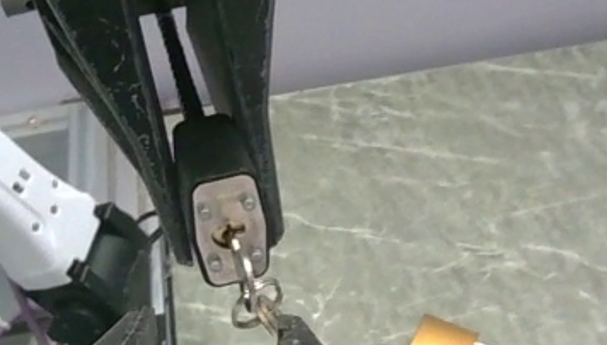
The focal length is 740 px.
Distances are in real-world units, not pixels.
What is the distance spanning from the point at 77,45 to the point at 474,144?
597 mm

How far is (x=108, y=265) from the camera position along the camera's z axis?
488 millimetres

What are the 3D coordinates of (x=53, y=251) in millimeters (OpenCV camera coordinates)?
(-160, 50, 458)

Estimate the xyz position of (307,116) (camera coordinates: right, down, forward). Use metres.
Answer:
(0.003, -0.055, 0.763)

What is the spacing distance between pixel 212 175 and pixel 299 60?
630 mm

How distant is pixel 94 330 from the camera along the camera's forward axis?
0.502 meters

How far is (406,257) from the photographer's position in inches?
25.54

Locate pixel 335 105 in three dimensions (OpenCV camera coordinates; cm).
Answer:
(3.0, -6.7, 77.0)

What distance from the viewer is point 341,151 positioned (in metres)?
0.730

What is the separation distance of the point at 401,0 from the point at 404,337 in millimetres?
342

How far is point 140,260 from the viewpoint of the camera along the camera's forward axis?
524mm

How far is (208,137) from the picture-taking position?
7.35 inches

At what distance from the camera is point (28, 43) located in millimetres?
727

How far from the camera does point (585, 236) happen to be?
2.148 ft

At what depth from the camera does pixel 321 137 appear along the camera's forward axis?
74.3 centimetres

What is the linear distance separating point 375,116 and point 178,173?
588mm

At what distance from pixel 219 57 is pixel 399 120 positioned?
1.899 feet

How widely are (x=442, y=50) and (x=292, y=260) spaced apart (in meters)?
0.308
